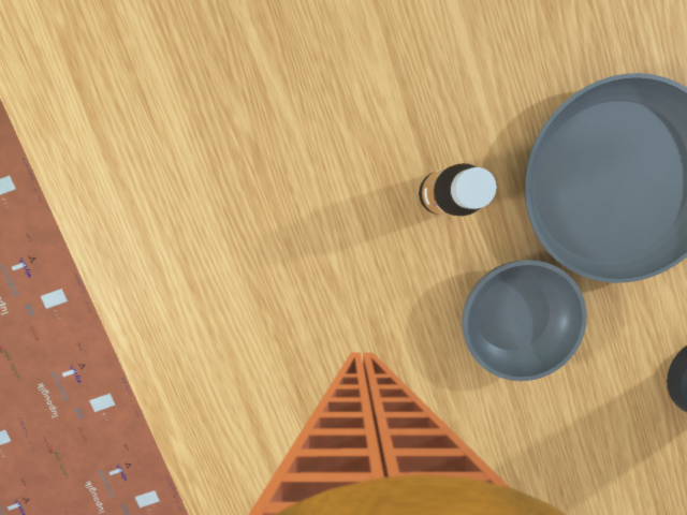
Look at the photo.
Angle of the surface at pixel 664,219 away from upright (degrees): 90°
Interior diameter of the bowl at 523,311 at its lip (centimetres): 11 centimeters
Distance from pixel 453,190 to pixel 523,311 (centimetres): 18 centimeters
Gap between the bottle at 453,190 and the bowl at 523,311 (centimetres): 6 centimeters
